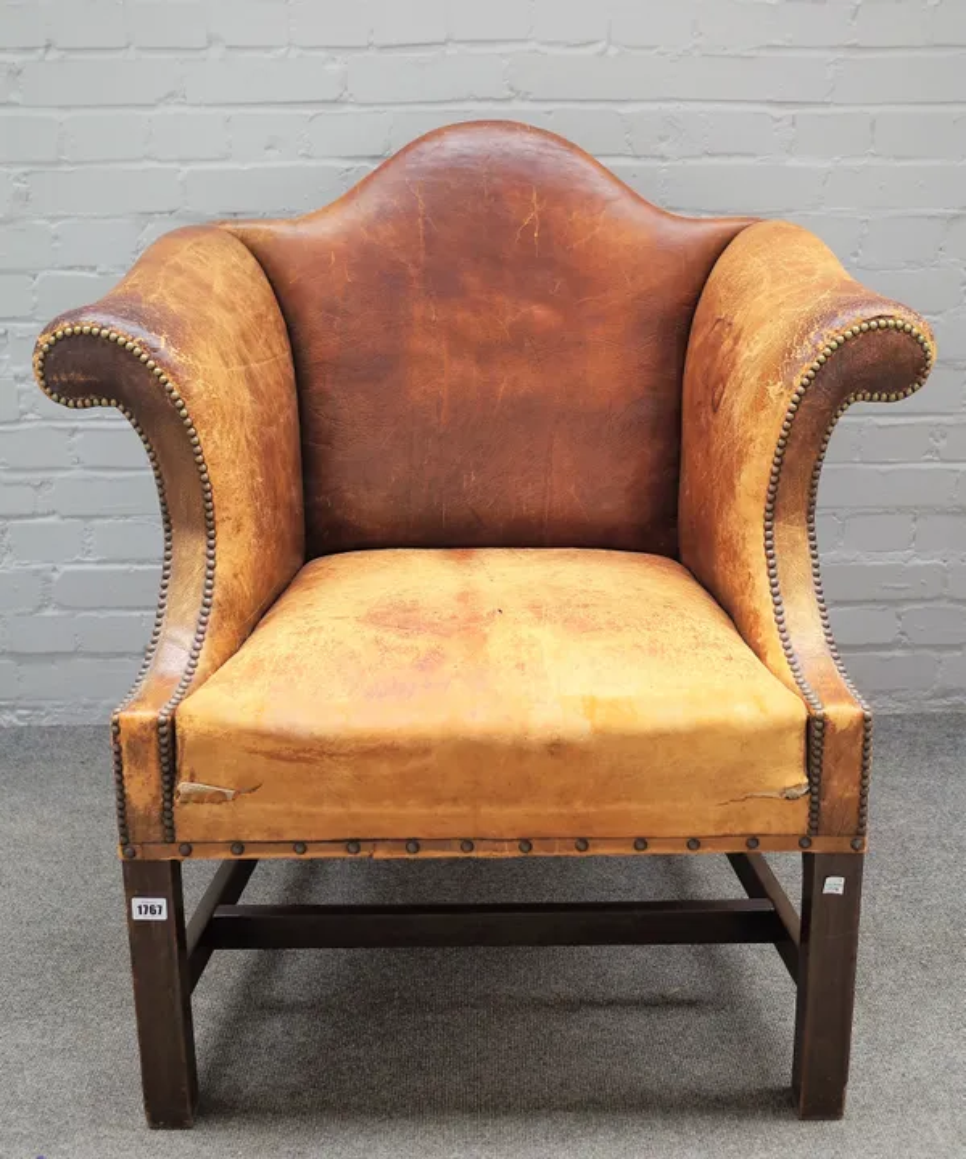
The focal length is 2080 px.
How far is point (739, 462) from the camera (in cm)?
204.4
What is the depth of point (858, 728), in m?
1.876
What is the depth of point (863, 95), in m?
2.608
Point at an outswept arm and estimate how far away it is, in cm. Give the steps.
Location: (198, 462)
Edge pixels: (169, 839), (194, 230)
Size in the image = √((194 − 169)² + (839 − 230)²) = 610 px
Physical size ≈ 58.4 cm
Depth = focal length × physical size ÷ size in the image = 2080 × 58.4 ÷ 610 = 199.1 cm
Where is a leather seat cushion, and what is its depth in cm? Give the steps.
Location: (490, 709)
Edge pixels: (176, 718), (799, 704)
Size in the image = √((799 − 176)² + (718 − 704)²) = 623 px
Physical size ≈ 56.4 cm
Depth = focal length × physical size ÷ size in the image = 2080 × 56.4 ÷ 623 = 188.3 cm
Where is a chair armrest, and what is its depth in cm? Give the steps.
Location: (776, 459)
Edge pixels: (776, 222), (810, 831)
Size in the image = √((810 − 776)² + (831 − 222)²) = 610 px
Physical size ≈ 58.8 cm
Depth = focal length × physical size ÷ size in the image = 2080 × 58.8 ÷ 610 = 200.5 cm
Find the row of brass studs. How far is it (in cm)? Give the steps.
Location: (469, 849)
Edge pixels: (127, 849), (862, 842)
Size in the image = √((862 − 127)² + (849 − 842)²) = 735 px
Physical size ≈ 66.7 cm
Depth = focal length × physical size ÷ size in the image = 2080 × 66.7 ÷ 735 = 188.8 cm
